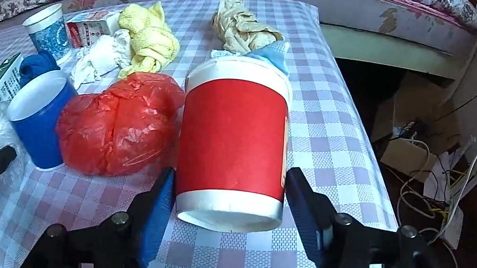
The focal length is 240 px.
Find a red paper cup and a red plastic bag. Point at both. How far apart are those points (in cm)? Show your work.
Red paper cup: at (234, 132), depth ≈ 10.4 cm
Red plastic bag: at (113, 132), depth ≈ 12.8 cm
Gap across the image ≈ 7.2 cm
Depth gap = 12.8 − 10.4 = 2.4 cm
Straight-line distance = √(gap across the image² + depth gap²) = √(7.2² + 2.4²) = 7.6 cm
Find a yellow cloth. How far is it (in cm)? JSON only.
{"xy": [154, 44], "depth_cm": 22.2}
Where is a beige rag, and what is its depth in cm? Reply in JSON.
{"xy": [237, 26], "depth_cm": 24.8}
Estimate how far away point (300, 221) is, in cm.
8.8
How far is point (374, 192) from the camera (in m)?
0.137
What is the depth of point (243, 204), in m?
0.091
